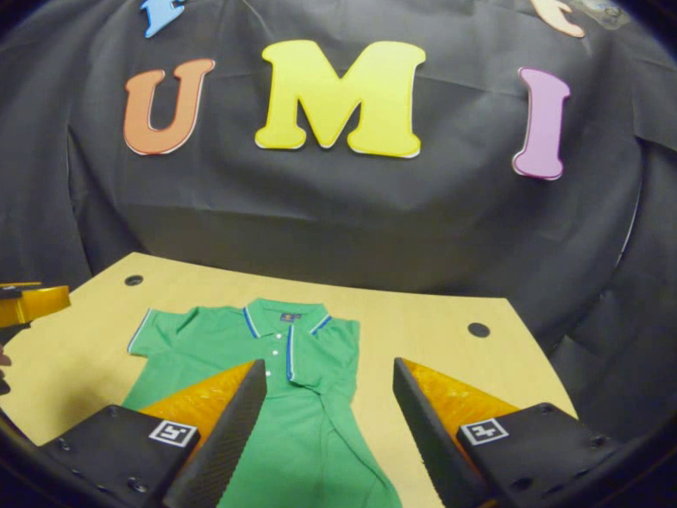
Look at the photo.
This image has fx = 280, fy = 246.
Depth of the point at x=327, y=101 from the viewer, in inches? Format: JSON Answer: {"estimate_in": 19.5}
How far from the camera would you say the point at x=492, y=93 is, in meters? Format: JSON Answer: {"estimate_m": 0.433}
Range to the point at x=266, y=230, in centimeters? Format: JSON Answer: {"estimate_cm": 63.4}
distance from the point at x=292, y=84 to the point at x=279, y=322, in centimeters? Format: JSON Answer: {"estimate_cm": 56.7}
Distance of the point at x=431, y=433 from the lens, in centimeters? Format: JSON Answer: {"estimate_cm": 7.7}
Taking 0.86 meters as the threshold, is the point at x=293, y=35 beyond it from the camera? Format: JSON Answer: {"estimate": false}
